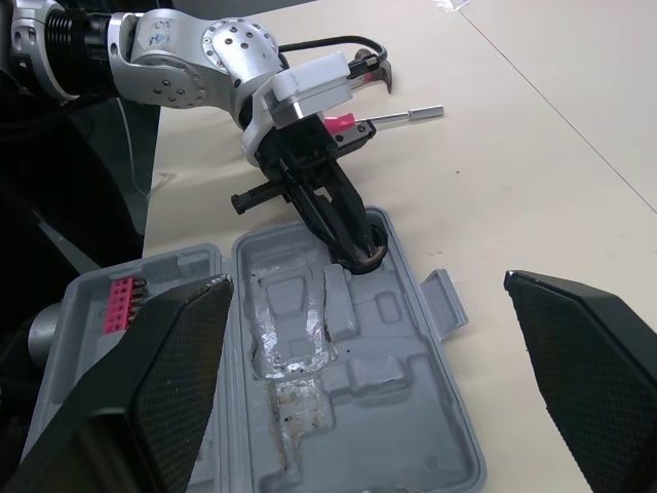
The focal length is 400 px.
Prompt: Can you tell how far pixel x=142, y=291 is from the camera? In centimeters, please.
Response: 29.8

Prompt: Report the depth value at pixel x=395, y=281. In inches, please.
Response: 10.8

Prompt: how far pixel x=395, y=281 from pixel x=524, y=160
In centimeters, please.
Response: 17.0

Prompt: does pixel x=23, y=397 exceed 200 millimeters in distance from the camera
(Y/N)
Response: Y.

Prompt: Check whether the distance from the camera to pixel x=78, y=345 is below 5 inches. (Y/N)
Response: N.

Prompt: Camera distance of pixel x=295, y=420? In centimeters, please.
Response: 22.9

